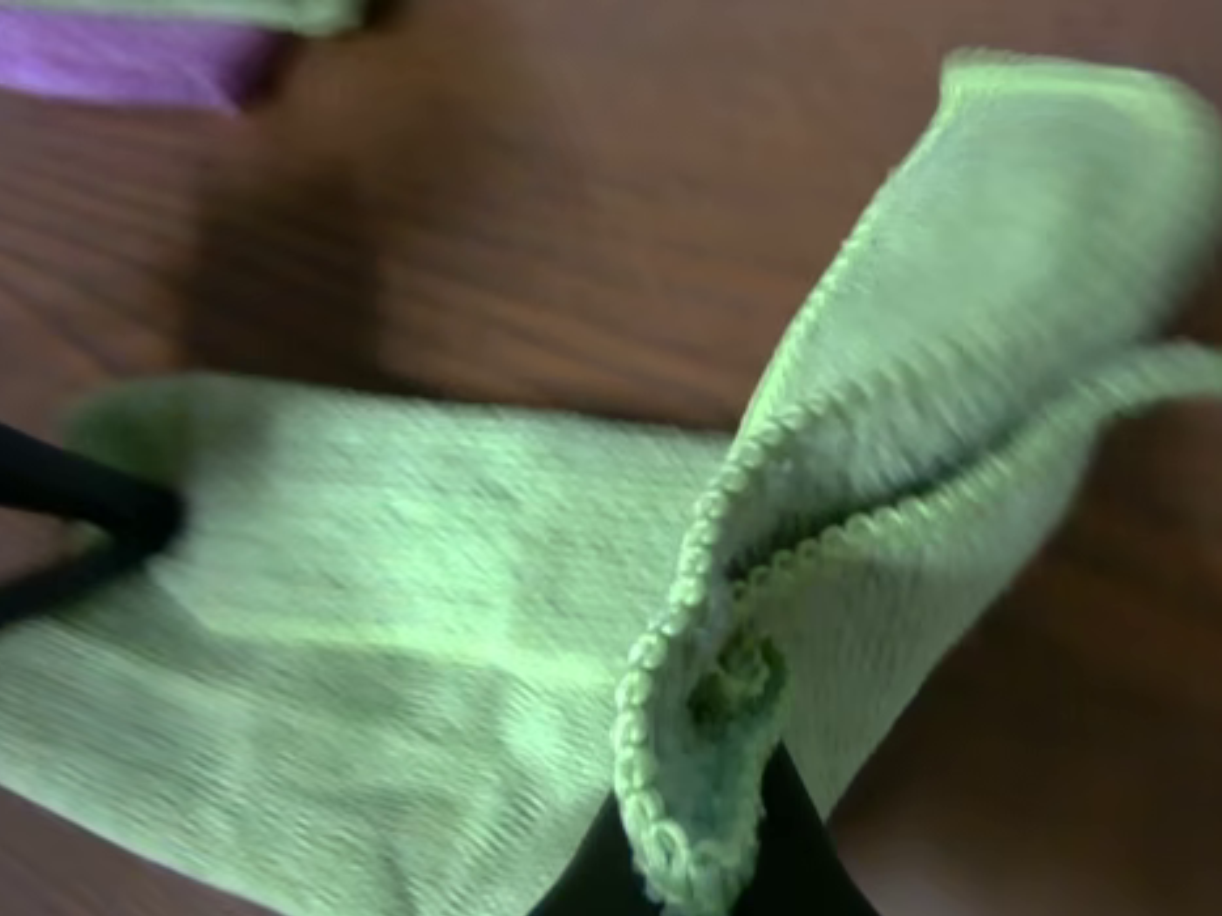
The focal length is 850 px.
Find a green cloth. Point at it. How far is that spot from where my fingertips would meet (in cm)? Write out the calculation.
Where the fingertips would meet: at (702, 779), depth: about 9.5 cm
Green cloth: at (307, 715), depth: about 19.3 cm
Forward = object depth - fingertip depth = 19.3 - 9.5 = 9.8 cm
Right of the fingertips: about -9.1 cm
Down from the fingertips: about 2.2 cm
Total distance = sqrt(forward^2 + right^2 + down^2) = sqrt(9.8^2 + (-9.1)^2 + 2.2^2) = 13.6 cm
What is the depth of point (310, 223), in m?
0.260
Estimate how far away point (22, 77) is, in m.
0.306
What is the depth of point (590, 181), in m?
0.234
